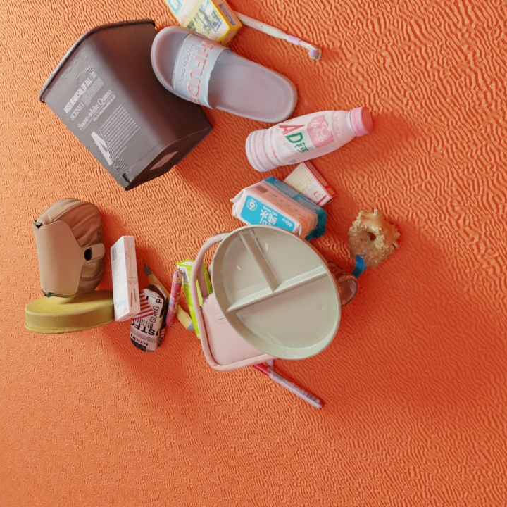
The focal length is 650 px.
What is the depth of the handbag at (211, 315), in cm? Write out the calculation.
Edges: (210, 236), (256, 364)
Real size across the line of sight ≈ 23.4 cm
Size in the image = √((256 - 210)² + (364 - 236)²) = 136 px
Distance from the camera = focal length · real size / size in the image = 650 · 23.4 / 136 = 111.8 cm
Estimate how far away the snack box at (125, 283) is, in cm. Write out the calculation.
Edges: (122, 236), (127, 319)
Real size across the line of sight ≈ 16.7 cm
Size in the image = √((127 - 122)² + (319 - 236)²) = 83 px
Distance from the camera = focal length · real size / size in the image = 650 · 16.7 / 83 = 130.8 cm
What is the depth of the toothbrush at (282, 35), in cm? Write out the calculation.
Edges: (236, 15), (321, 56)
Real size across the line of sight ≈ 14.7 cm
Size in the image = √((321 - 236)² + (56 - 15)²) = 94 px
Distance from the camera = focal length · real size / size in the image = 650 · 14.7 / 94 = 101.6 cm
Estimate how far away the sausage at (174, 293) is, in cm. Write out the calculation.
Edges: (179, 270), (169, 326)
Real size across the line of sight ≈ 11.1 cm
Size in the image = √((179 - 169)² + (326 - 270)²) = 57 px
Distance from the camera = focal length · real size / size in the image = 650 · 11.1 / 57 = 126.6 cm
